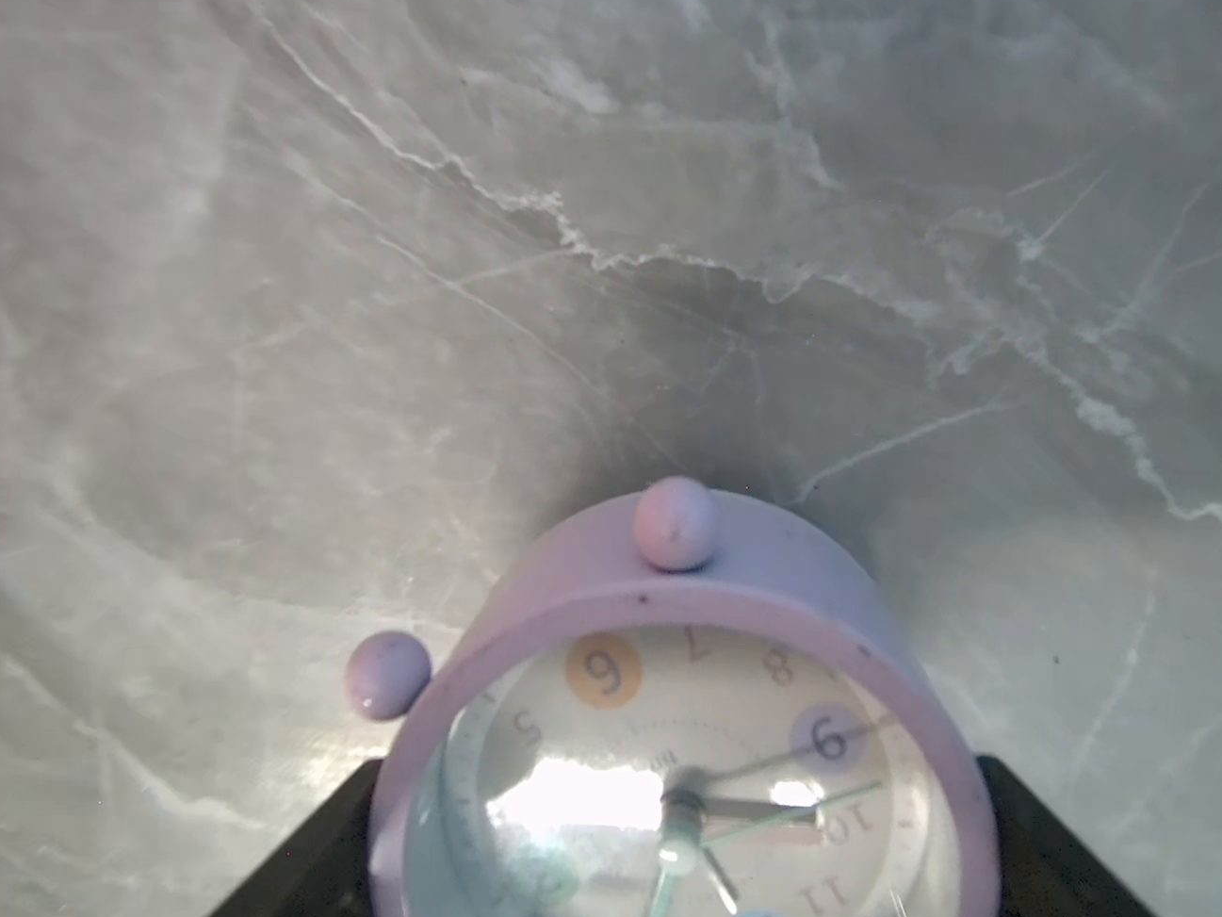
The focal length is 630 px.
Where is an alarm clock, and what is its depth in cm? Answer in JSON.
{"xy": [684, 813], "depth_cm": 9.3}
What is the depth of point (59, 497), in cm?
14.0
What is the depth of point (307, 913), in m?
0.07
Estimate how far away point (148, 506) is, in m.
0.14
